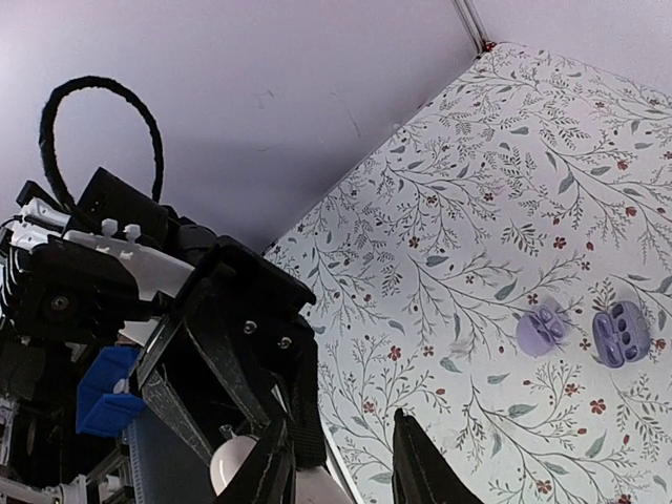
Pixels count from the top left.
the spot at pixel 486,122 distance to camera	54.0 cm
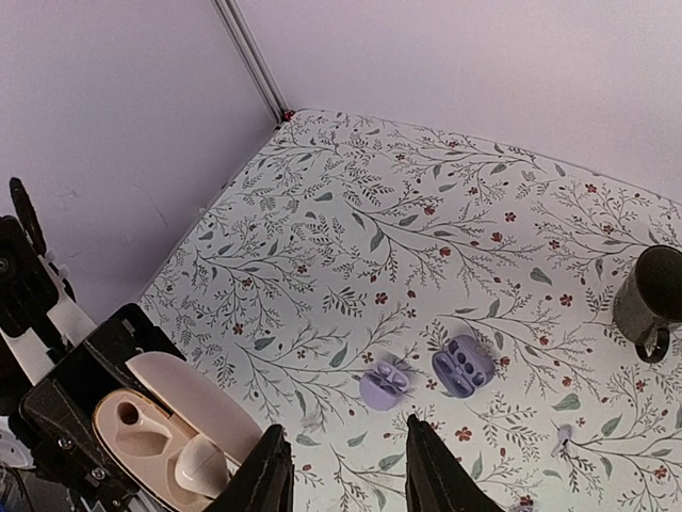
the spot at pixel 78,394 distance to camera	12.7 cm
